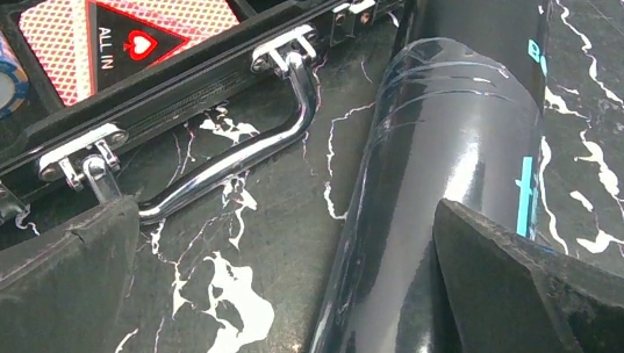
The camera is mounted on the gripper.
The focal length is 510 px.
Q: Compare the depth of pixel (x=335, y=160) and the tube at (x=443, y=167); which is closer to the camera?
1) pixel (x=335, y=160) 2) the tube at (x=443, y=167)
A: 2
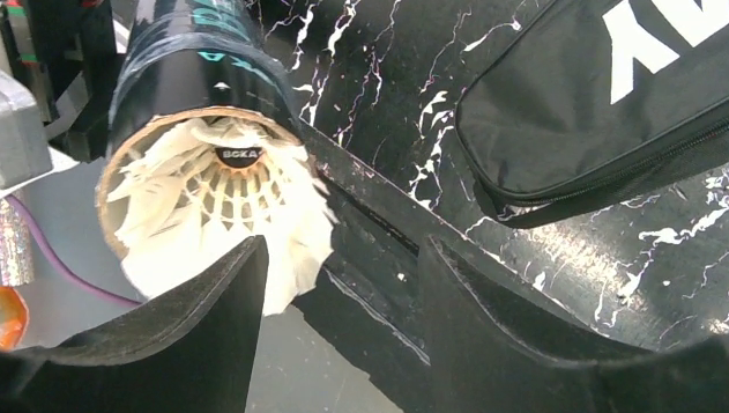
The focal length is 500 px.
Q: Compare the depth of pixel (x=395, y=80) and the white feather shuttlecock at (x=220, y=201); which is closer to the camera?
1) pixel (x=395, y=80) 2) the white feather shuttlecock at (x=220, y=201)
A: 2
